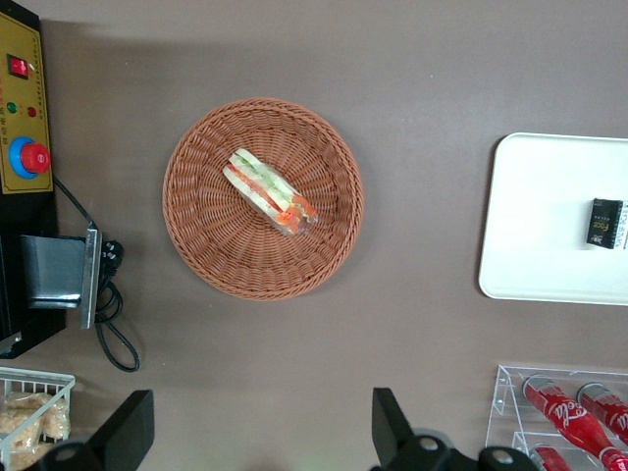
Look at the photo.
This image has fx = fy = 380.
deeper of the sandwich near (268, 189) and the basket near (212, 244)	the basket
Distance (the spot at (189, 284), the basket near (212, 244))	84 mm
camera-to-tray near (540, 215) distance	608 mm
